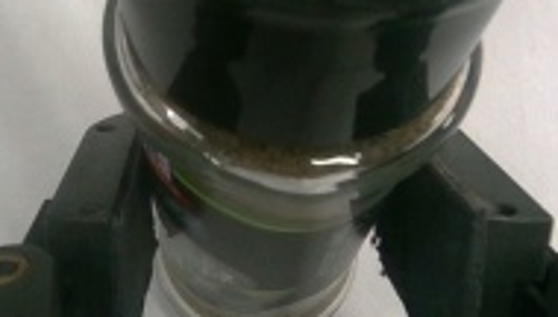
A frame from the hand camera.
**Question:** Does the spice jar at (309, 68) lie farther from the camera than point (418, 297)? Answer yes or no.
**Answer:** no

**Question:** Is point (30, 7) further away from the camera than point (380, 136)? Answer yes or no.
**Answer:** yes

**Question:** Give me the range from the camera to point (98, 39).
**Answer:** 0.163 meters

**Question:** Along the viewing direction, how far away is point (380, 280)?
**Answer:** 0.138 meters

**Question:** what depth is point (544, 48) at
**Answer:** 0.173 meters

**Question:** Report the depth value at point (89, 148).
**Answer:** 0.085 meters

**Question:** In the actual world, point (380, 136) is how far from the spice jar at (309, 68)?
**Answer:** 0.015 meters

